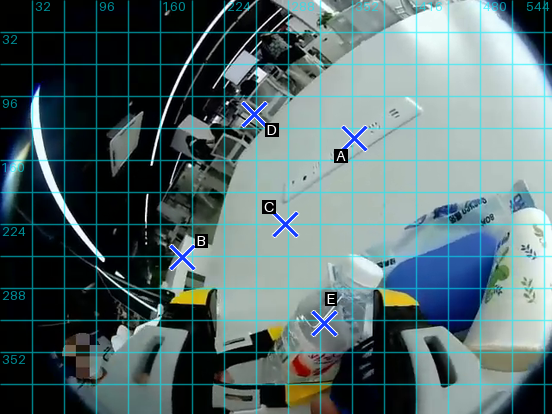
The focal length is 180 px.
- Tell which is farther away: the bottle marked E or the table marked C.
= table
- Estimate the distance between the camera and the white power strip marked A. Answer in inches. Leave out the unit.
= 11
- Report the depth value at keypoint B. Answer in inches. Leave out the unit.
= 64
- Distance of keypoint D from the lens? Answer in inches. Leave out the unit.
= 124
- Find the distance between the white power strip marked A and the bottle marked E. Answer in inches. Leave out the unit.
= 11
